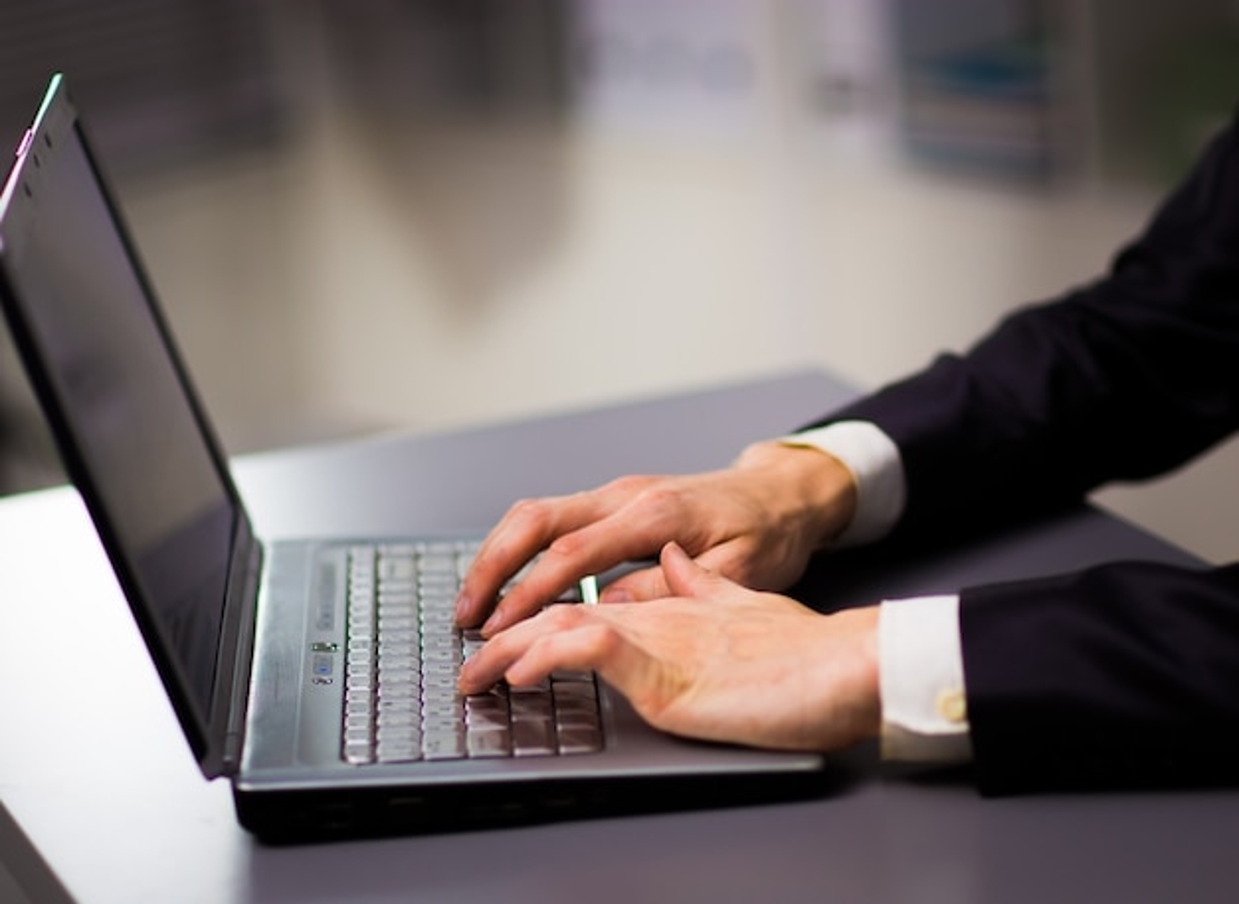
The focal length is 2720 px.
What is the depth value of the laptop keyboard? about 1.3 m
